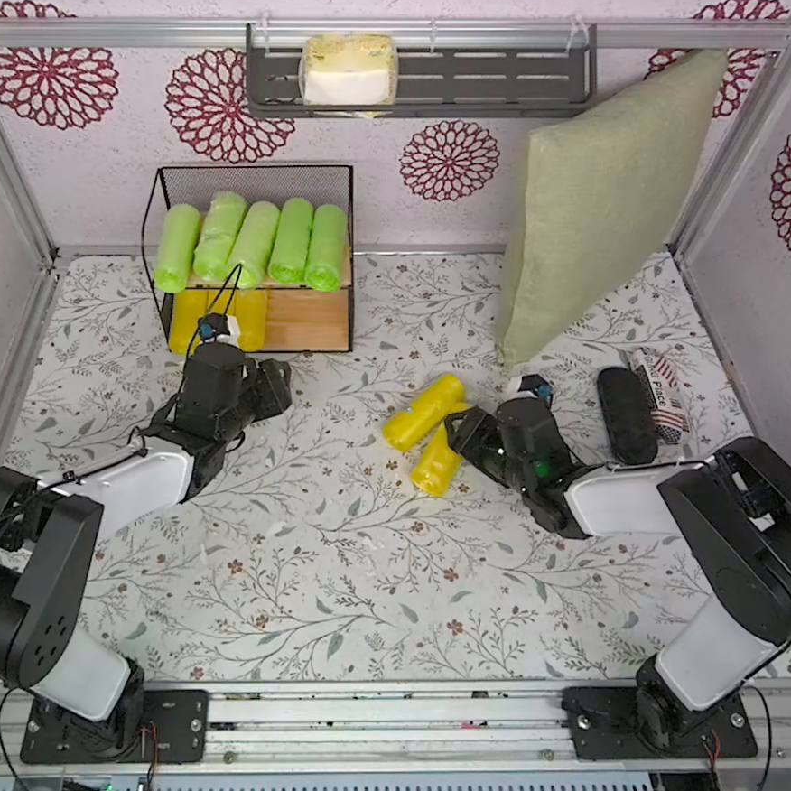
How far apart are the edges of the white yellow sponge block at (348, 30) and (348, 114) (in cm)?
11.6
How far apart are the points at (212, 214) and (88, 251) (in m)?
0.38
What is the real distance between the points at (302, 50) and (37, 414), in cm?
66.4
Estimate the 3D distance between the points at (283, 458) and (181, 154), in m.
0.53
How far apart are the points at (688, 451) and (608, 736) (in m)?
0.41
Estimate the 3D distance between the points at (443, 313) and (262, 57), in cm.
50.6
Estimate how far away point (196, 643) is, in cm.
81.5
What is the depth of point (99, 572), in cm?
87.3
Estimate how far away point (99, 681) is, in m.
0.61
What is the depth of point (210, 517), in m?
0.92
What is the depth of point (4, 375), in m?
1.13
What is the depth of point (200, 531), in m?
0.91
